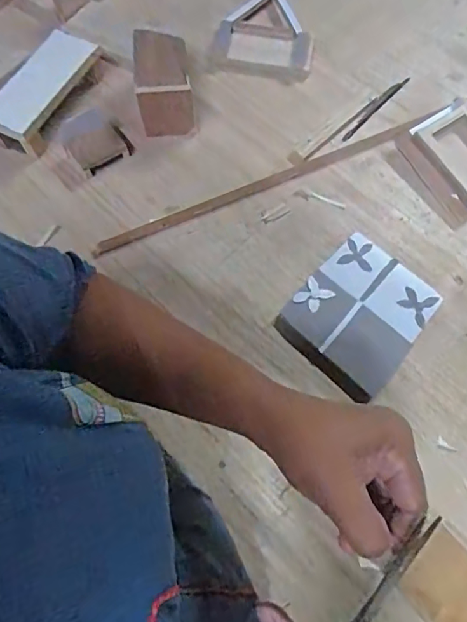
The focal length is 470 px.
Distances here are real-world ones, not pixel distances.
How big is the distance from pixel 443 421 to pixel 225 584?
0.850 feet

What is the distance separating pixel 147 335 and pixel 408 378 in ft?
0.937

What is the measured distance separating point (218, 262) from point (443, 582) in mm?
371

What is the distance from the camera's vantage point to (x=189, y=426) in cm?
47.7

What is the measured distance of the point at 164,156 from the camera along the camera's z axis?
584mm

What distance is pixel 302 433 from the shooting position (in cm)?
29.0

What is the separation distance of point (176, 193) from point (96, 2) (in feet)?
1.131

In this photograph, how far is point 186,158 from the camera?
0.585m

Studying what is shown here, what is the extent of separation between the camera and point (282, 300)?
0.515 metres

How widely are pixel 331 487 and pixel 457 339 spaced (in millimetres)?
305

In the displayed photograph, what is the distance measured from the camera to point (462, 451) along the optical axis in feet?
1.548

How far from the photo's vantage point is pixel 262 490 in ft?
1.521

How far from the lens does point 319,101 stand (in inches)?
24.12

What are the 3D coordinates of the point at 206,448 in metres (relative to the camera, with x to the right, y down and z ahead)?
(-0.026, 0.131, 0.475)

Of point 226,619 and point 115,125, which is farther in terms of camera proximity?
point 115,125

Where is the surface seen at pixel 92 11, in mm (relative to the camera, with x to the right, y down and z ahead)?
(-207, -440, 647)

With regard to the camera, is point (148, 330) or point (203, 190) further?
point (203, 190)

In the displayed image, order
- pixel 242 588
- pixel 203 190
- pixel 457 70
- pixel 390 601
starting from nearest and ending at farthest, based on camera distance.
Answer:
pixel 242 588 → pixel 390 601 → pixel 203 190 → pixel 457 70

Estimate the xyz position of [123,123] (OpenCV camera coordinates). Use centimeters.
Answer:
(-13.9, -23.8, 57.4)

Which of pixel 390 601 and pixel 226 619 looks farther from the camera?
pixel 390 601

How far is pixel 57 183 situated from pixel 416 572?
21.88 inches

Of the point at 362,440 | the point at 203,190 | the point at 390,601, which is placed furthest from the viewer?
the point at 203,190

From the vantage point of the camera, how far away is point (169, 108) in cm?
54.7
